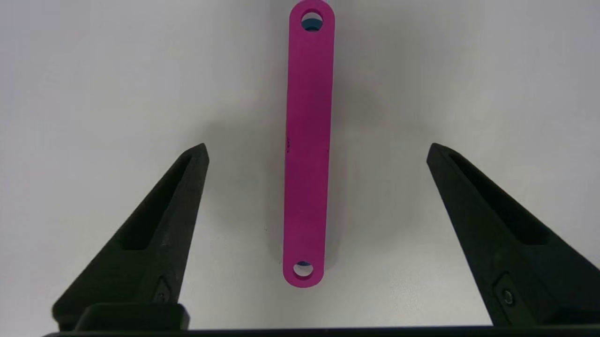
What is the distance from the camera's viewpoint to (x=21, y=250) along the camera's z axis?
162mm

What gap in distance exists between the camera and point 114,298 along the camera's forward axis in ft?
0.209

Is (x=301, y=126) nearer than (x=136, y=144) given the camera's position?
Yes

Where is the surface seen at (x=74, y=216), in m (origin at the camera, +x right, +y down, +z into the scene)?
(-0.118, 0.027, 0.159)

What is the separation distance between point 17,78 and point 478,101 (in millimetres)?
231

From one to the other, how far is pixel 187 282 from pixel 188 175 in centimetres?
8.6

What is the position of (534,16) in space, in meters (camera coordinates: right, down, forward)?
(0.112, -0.070, 0.141)

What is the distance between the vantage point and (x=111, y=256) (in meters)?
0.073

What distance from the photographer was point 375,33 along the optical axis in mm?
144

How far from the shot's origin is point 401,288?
0.510 ft

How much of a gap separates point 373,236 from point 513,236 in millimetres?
80

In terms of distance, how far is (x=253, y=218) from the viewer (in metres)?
0.155

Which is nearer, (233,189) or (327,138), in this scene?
(327,138)

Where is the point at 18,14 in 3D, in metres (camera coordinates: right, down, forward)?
(-0.138, -0.075, 0.150)

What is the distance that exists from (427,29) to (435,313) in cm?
14.3

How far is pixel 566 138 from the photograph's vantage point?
145 millimetres

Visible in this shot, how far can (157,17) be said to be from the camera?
147 millimetres

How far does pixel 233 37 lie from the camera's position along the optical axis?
0.146m

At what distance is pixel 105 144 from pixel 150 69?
1.80 inches

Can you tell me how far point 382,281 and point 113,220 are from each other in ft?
0.473
